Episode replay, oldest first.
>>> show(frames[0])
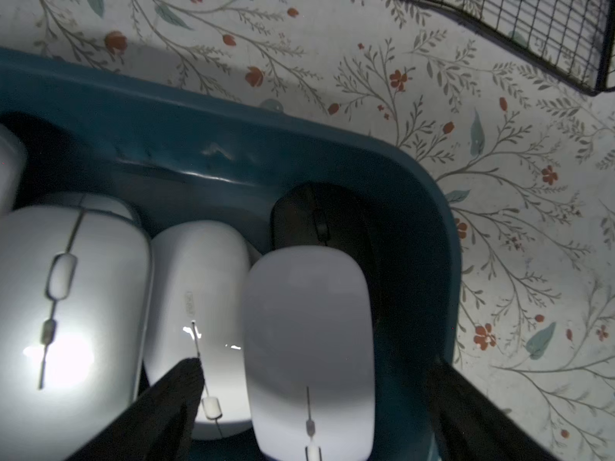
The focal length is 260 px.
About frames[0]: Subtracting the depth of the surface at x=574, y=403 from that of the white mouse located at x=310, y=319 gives -8.8 cm.
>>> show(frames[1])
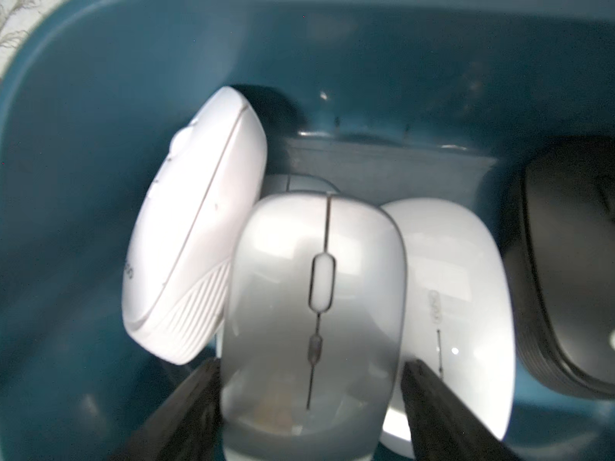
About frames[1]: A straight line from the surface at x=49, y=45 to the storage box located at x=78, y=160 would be 2.8 cm long.
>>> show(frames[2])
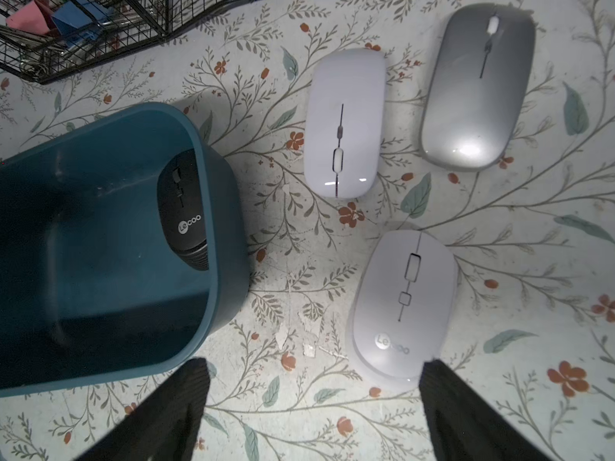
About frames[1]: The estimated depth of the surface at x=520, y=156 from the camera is 10.8 cm.
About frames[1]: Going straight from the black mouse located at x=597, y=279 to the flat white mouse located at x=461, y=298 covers 5.2 cm.
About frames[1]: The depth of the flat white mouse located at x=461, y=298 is 9.6 cm.
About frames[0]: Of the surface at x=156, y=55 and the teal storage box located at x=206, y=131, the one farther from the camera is the surface at x=156, y=55.
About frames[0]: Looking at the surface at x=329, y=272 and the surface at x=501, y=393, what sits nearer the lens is the surface at x=329, y=272.
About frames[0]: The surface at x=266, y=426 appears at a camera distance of 11.5 cm.
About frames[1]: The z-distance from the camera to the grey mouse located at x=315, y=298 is 8.8 cm.
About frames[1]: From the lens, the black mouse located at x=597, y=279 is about 9.4 cm away.
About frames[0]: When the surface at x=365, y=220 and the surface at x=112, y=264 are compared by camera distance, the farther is the surface at x=365, y=220.
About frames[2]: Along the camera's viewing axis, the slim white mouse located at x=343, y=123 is 18.6 cm out.
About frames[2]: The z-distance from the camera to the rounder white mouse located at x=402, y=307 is 15.8 cm.
